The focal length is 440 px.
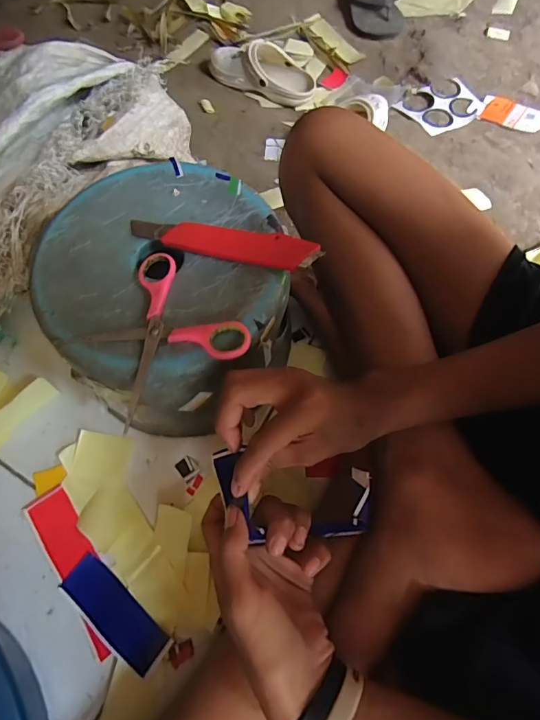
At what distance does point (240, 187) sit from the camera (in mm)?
398

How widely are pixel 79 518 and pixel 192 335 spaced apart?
247mm

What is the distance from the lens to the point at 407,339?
0.407 meters

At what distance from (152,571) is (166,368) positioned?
0.218m

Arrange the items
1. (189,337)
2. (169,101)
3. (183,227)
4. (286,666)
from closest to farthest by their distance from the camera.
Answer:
1. (286,666)
2. (189,337)
3. (183,227)
4. (169,101)

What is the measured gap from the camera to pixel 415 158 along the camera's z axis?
43.8 centimetres

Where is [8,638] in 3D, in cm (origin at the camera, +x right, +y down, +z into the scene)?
(-23.9, 24.9, 41.7)

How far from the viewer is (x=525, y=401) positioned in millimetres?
364

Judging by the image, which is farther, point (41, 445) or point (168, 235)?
point (41, 445)

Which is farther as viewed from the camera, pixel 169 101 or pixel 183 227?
pixel 169 101

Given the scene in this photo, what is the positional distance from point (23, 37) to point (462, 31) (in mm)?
1013

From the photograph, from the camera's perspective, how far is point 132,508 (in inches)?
18.00

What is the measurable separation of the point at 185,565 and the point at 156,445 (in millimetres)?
119

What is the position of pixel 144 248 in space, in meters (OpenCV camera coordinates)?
(-0.116, -0.105, 0.386)

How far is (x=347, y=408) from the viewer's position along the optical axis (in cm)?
34.9

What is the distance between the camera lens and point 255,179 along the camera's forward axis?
2.470 feet

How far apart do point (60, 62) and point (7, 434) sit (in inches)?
18.57

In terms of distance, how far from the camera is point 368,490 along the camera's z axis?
0.381 m

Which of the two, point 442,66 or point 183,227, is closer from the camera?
point 183,227

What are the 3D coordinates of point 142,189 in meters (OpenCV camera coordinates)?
(-0.123, -0.166, 0.400)

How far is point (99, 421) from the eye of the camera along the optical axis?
0.488 metres

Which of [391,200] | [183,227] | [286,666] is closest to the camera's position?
[286,666]

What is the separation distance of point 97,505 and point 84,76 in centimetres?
52.9
